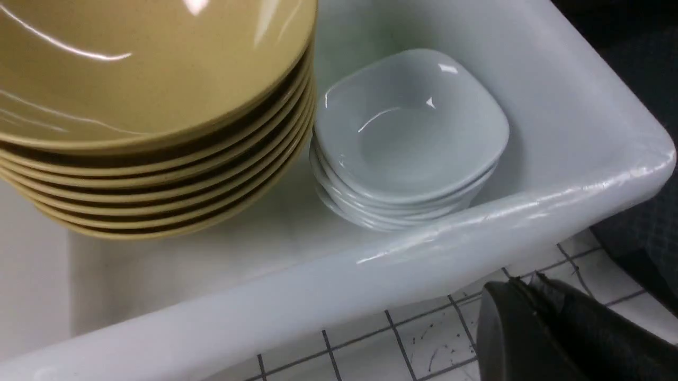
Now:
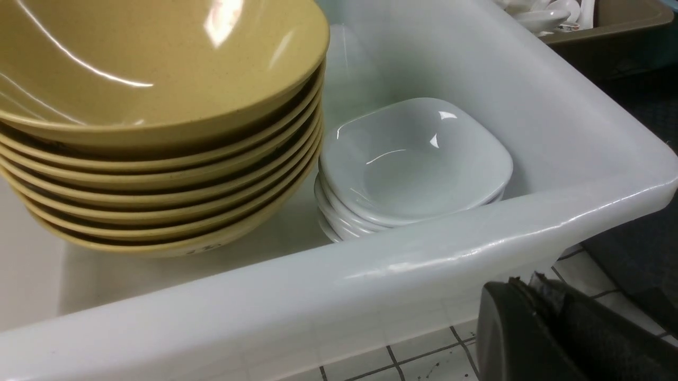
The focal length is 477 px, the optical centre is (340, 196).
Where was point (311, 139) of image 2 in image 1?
[303, 115]
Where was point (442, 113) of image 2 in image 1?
[439, 65]
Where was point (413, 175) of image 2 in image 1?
[409, 138]
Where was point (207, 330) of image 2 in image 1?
[215, 349]
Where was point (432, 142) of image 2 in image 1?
[428, 103]
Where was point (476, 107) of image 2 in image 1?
[474, 60]
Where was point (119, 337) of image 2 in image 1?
[134, 359]
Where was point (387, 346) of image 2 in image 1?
[386, 310]
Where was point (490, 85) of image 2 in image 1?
[489, 39]
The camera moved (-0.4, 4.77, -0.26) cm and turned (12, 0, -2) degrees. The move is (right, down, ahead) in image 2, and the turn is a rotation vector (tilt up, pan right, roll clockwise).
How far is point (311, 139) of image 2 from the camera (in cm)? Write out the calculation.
Match in image 1: (303, 115)
Lens distortion: small
With the camera's turn undone = (303, 115) rotated by (-12, 0, 2) degrees = (305, 214)
Shift in y = 214 - 139 = 75 px
Pixels from centre = 214 - 196 = 18 px
Depth = (focal length * move down - pixels from centre * move ahead) / shift = (477 * 4.77 - 18 * (-0.26)) / 75 = (2275.29 - (-4.68)) / 75 = 2279.97 / 75 = 30.4 cm
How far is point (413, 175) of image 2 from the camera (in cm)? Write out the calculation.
Match in image 1: (409, 138)
Lens distortion: small
With the camera's turn undone = (409, 138) rotated by (-12, 0, 2) degrees = (409, 241)
Shift in y = 241 - 175 = 66 px
Pixels from centre = 241 - 196 = 45 px
Depth = (focal length * move down - pixels from centre * move ahead) / shift = (477 * 4.77 - 45 * (-0.26)) / 66 = (2275.29 - (-11.7)) / 66 = 2286.99 / 66 = 34.7 cm
